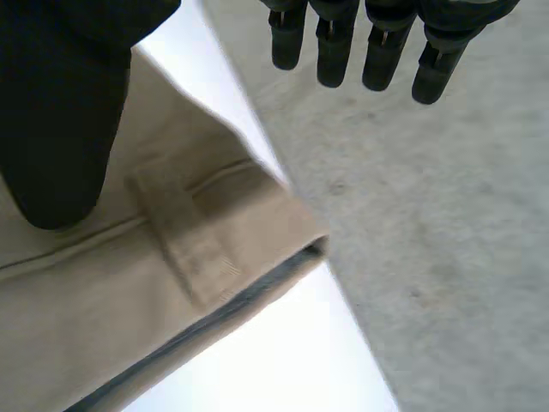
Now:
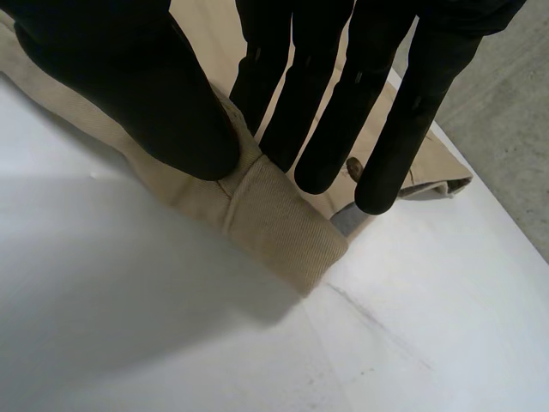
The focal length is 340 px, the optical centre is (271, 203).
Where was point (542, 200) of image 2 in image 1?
[324, 190]
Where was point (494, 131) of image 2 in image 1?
[294, 117]
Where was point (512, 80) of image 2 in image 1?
[314, 68]
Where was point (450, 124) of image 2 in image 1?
[259, 102]
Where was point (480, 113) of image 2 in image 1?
[285, 96]
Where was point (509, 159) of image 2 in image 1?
[304, 147]
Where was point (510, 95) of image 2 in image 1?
[311, 83]
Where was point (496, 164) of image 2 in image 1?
[293, 150]
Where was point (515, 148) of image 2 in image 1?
[309, 137]
